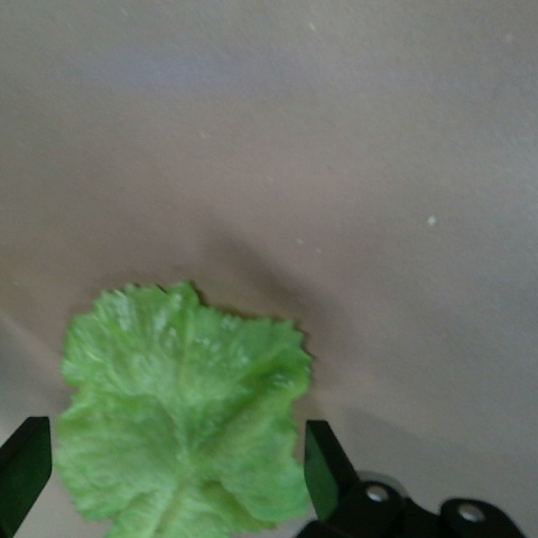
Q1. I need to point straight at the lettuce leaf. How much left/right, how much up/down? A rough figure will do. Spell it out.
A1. Zero millimetres right; two millimetres up

